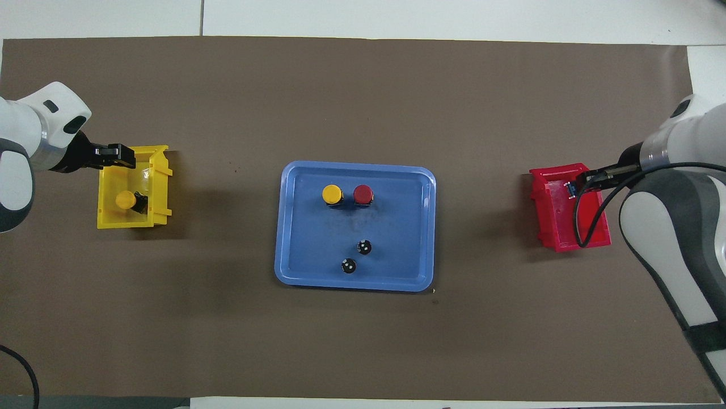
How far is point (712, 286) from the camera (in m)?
0.33
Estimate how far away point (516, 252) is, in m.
0.84
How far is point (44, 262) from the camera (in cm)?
84.4
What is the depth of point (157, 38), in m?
0.91
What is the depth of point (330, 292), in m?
0.84
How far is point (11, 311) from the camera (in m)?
0.83
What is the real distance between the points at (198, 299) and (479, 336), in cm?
60.3
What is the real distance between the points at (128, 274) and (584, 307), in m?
0.99
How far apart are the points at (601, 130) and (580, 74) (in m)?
0.14
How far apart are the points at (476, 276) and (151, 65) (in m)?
0.87
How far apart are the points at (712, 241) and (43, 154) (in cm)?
76.6
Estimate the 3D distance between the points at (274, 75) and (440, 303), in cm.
62.9
